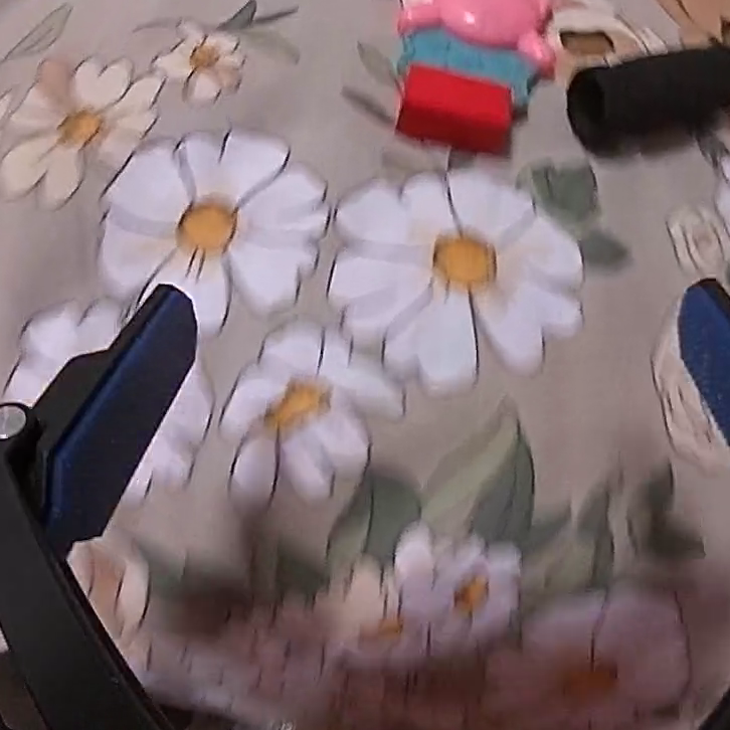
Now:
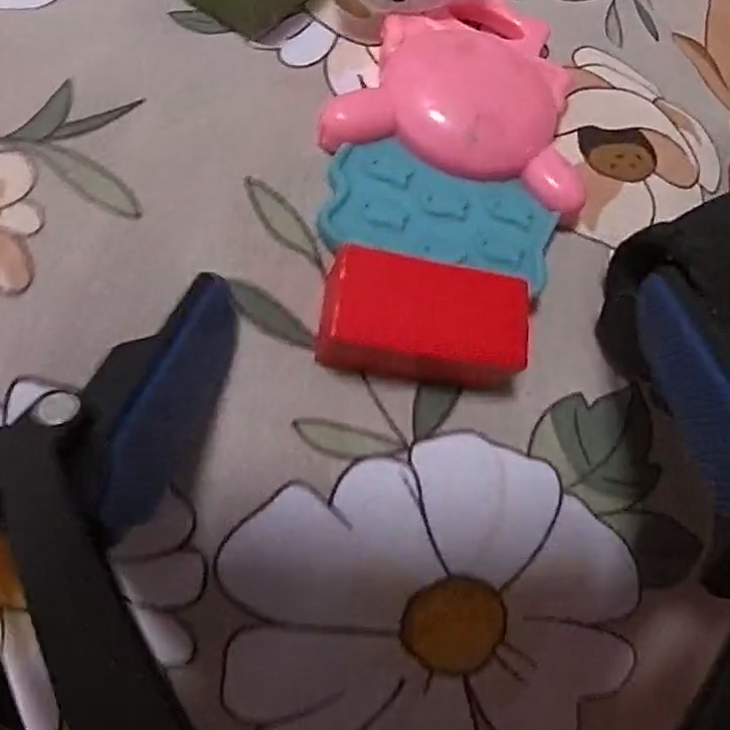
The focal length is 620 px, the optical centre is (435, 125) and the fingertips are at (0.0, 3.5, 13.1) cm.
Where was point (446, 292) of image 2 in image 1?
[465, 91]
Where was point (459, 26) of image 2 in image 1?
out of view
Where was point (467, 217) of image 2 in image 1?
[481, 67]
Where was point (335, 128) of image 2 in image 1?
[406, 22]
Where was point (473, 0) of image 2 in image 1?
out of view
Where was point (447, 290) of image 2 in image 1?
[465, 91]
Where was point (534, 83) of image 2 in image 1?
out of view
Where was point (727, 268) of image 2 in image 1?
[638, 88]
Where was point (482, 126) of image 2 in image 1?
[489, 18]
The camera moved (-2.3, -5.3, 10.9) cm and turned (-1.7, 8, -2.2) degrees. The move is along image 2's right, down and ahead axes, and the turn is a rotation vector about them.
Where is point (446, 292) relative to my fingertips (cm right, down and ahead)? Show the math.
In image 1: (465, 91)
Lens distortion: small
Without the rotation = (465, 91) rotated by (1.7, -8, 2.2) degrees = (380, 72)
Parallax in y = 72 - 292 = -220 px
Pixels from centre = 72 - 125 = -53 px
Depth = (focal length * move down - pixels from centre * move ahead) / parallax = (620 * (-5.3) - (-53) * 10.9) / (-220) = (-3286 - (-577.7)) / (-220) = -2708.3 / (-220) = 12.3 cm
Right of the camera = (x - centre x) * depth / focal length = (446 - 435) * 12.3 / 620 = 0.2 cm
Down from the camera = (y - centre y) * depth / focal length = (292 - 125) * 12.3 / 620 = 3.3 cm
Offset = (right, down, depth) - fingertips = (0.2, 3.3, 12.3) - (0.0, 3.5, 13.1) = (0.2, -0.2, -0.8) cm
Would the fingertips close on that exact spot? yes
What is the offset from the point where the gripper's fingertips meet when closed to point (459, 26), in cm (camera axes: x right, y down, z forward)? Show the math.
In image 1: out of view, so can't triangulate
Depth ≈ 17.8 cm
Right of the camera = (x - centre x) * depth / focal length = (459 - 435) * 17.8 / 620 = 0.7 cm
Down from the camera = (y - centre y) * depth / focal length = (26 - 125) * 17.8 / 620 = -2.8 cm
Offset = (right, down, depth) - fingertips = (0.7, -2.8, 17.8) - (0.0, 3.5, 13.1) = (0.7, -6.3, 4.7) cm
Would the fingertips close on that exact spot? no
